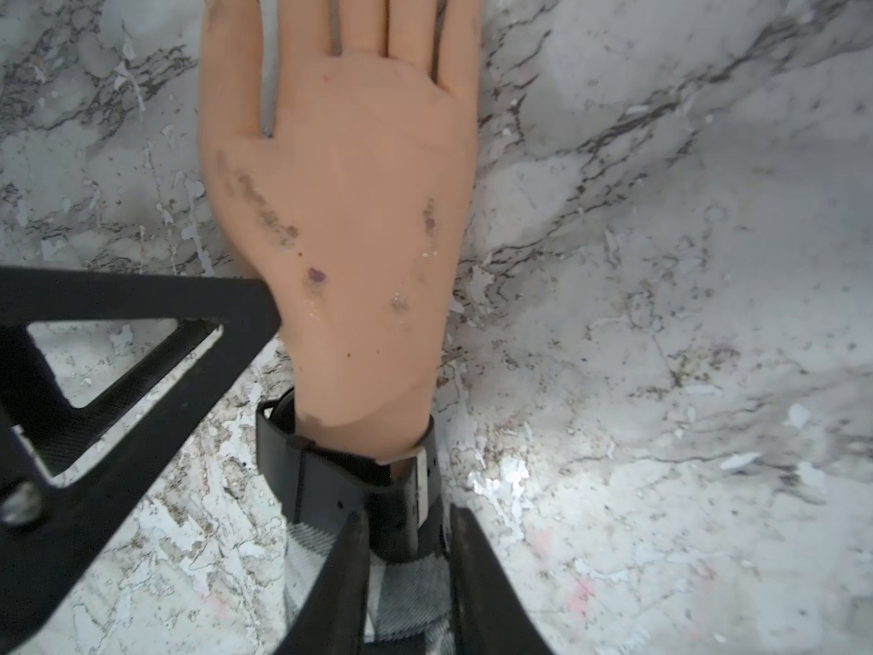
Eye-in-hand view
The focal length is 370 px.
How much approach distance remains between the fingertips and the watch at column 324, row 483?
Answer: 15mm
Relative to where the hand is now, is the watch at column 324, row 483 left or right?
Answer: left
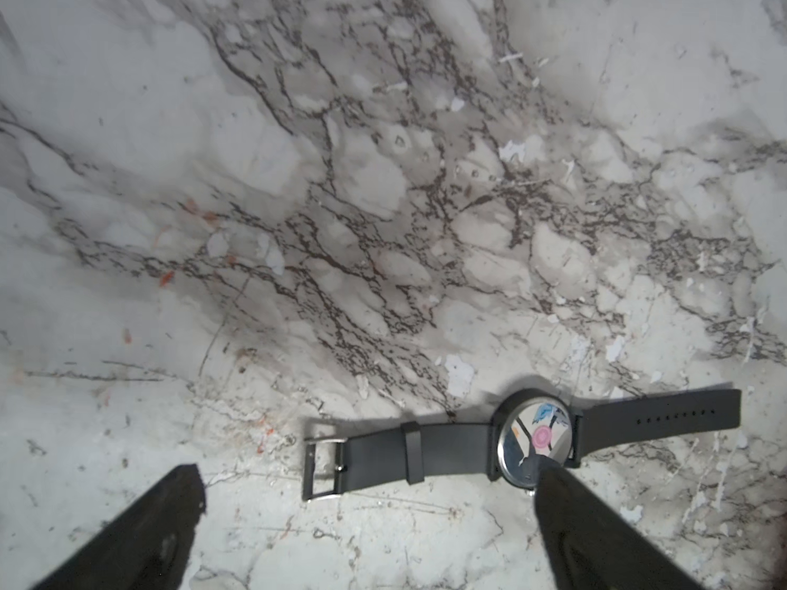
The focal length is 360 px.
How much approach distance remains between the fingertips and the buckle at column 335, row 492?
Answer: 27mm
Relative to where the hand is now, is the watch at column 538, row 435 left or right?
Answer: right
